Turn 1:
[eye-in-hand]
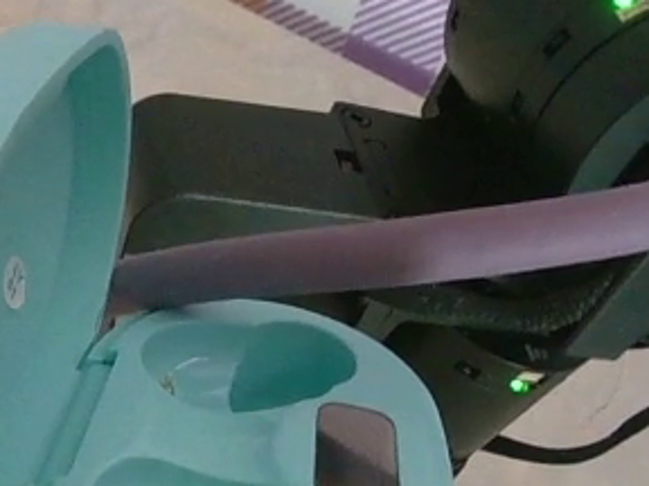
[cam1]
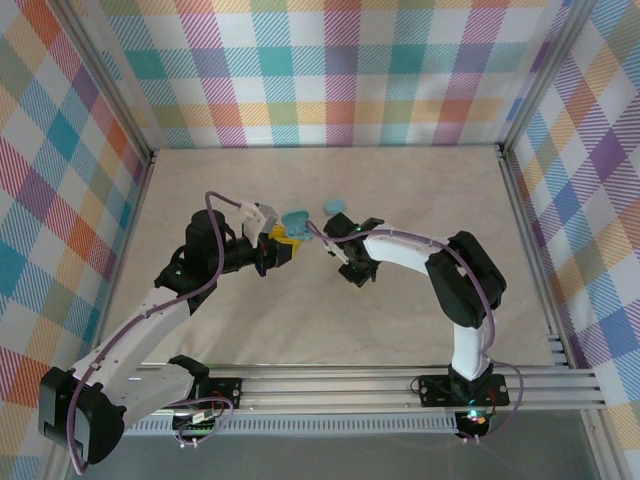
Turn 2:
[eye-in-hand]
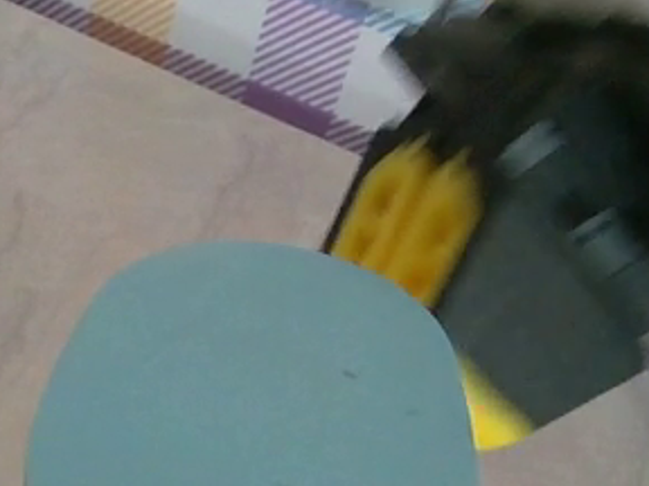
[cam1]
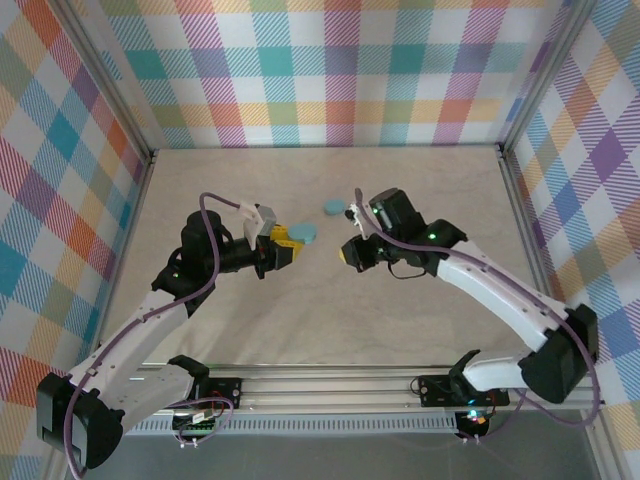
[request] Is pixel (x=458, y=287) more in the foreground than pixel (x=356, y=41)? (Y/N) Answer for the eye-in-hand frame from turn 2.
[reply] Y
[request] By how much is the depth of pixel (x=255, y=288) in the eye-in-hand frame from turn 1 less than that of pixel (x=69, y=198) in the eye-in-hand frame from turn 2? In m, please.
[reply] 0.479 m
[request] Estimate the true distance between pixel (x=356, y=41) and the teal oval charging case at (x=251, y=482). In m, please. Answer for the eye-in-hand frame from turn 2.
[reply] 0.745 m
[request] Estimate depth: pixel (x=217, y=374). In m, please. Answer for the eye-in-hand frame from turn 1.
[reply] 0.105 m
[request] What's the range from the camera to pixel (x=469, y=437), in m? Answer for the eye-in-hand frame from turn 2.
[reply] 0.078 m
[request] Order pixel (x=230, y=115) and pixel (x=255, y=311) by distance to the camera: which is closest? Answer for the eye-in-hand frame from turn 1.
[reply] pixel (x=255, y=311)
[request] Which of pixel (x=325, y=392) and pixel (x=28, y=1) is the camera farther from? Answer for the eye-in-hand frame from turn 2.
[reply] pixel (x=28, y=1)
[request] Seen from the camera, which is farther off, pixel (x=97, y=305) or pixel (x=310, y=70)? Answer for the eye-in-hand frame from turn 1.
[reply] pixel (x=310, y=70)
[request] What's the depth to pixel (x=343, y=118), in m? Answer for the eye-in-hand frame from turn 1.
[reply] 0.207 m
